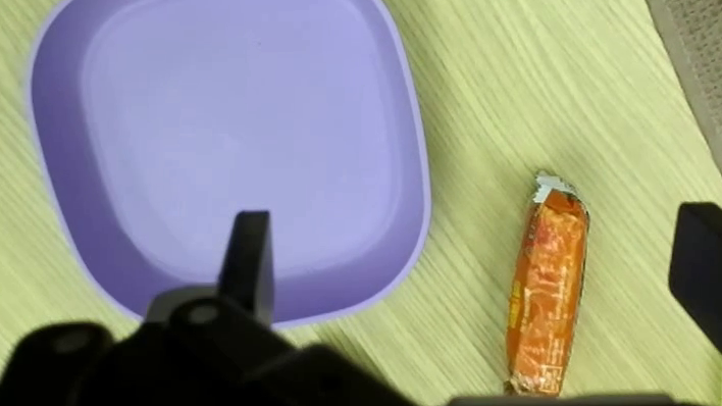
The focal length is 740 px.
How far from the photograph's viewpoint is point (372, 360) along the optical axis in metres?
0.411

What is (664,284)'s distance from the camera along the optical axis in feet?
1.254

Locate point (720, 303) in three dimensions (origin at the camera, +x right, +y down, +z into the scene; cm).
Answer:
(6.7, 1.8, 14.3)

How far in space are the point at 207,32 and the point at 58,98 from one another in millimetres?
81

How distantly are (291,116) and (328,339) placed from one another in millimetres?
125

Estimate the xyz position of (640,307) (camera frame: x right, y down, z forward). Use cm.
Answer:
(14.1, 5.2, 38.7)

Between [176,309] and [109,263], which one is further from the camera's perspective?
[109,263]

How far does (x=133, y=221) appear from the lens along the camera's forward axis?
0.392m

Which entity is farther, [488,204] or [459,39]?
[488,204]

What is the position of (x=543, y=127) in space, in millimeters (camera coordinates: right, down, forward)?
(87, -37, 360)

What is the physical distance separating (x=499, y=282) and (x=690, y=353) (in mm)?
104

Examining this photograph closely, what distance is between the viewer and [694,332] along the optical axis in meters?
0.389

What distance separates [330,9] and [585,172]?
146mm

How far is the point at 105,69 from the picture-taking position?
366 mm

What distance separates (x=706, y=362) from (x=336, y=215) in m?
0.204

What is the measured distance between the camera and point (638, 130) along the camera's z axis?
35.7cm

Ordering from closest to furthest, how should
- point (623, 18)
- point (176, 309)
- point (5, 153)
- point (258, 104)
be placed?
point (176, 309) → point (623, 18) → point (258, 104) → point (5, 153)

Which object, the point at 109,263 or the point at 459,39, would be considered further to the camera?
the point at 109,263

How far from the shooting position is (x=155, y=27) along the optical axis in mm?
355

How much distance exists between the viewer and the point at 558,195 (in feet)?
1.090

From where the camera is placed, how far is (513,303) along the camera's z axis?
35.9cm

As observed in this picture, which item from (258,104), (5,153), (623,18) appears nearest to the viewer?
(623,18)

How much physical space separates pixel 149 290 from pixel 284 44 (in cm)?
14.7
